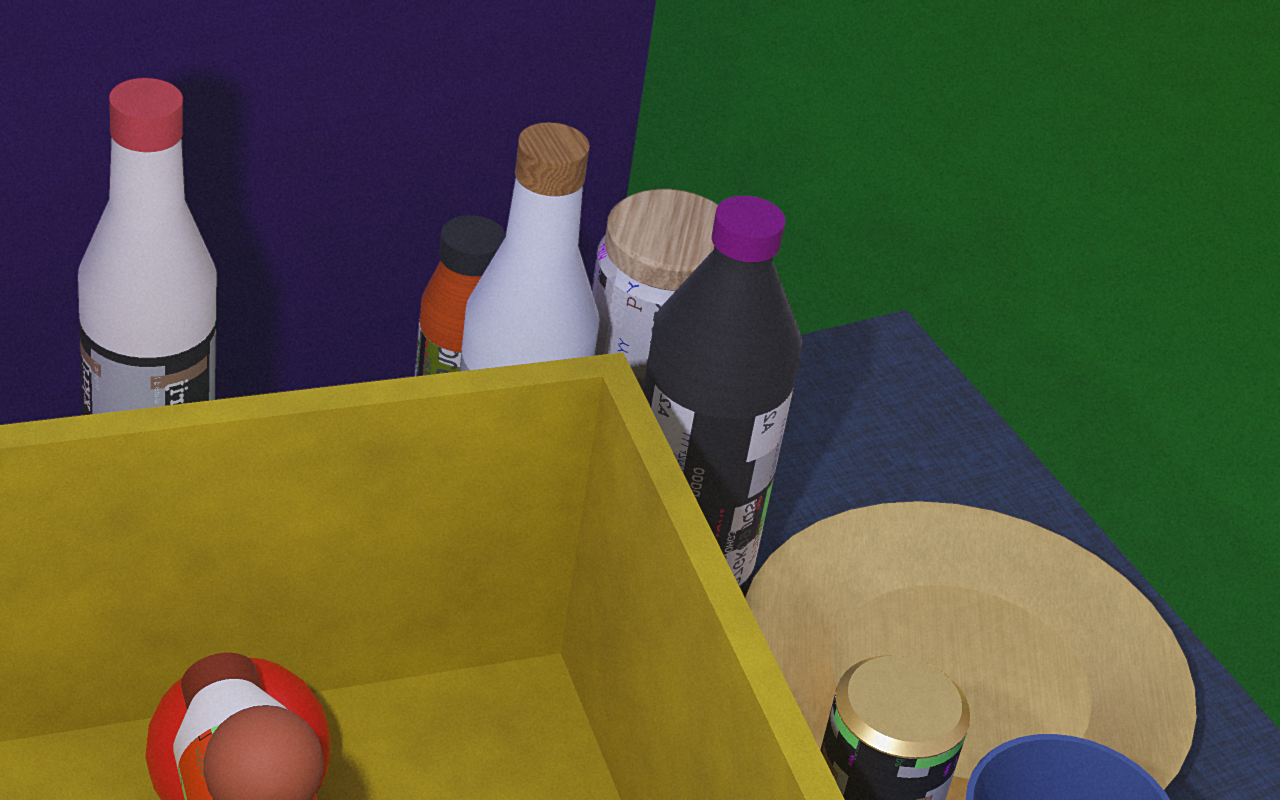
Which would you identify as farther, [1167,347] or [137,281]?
[1167,347]

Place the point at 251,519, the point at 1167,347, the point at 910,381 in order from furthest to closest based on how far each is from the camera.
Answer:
the point at 1167,347, the point at 910,381, the point at 251,519

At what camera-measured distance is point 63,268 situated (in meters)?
1.47

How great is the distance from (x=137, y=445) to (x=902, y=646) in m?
0.39

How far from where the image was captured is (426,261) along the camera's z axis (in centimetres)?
160.7

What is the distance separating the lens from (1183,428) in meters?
2.48

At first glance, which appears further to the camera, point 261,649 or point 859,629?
point 859,629

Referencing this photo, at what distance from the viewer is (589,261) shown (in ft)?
5.51

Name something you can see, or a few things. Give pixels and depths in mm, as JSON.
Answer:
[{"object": "ball", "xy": [263, 757], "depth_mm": 847}, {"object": "plate", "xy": [980, 626], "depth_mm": 1156}]

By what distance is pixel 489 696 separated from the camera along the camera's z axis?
1.08 meters

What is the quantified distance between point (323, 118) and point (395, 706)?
20.83 inches

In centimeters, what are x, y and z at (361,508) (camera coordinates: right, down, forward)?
(-11.6, 4.5, 100.5)

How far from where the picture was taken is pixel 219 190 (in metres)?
1.49

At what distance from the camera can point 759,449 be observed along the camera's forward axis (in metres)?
1.08

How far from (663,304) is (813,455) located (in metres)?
0.20

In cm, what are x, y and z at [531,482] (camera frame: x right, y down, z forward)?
(-4.6, 3.5, 102.7)

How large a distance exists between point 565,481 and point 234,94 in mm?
512

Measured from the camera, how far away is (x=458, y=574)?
1.05m
